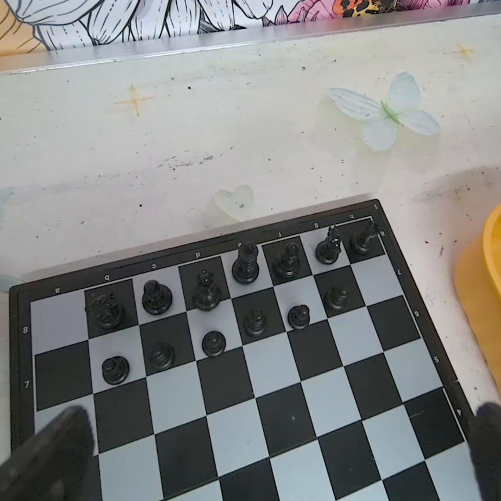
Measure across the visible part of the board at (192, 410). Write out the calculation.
Actual size ≈ 28.5 cm
Edge pixels: (12, 431), (456, 380)
Apparent size = √((456 - 12)² + (431 - 380)²) = 447 px
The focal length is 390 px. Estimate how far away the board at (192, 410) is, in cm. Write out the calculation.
Depth = focal length · actual size / apparent size = 390 · 28.5 / 447 = 24.9 cm
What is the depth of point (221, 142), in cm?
36.2
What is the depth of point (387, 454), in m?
0.251
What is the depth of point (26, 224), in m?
0.303
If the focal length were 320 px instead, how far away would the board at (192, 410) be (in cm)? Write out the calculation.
Depth = focal length · actual size / apparent size = 320 · 28.5 / 447 = 20.4 cm
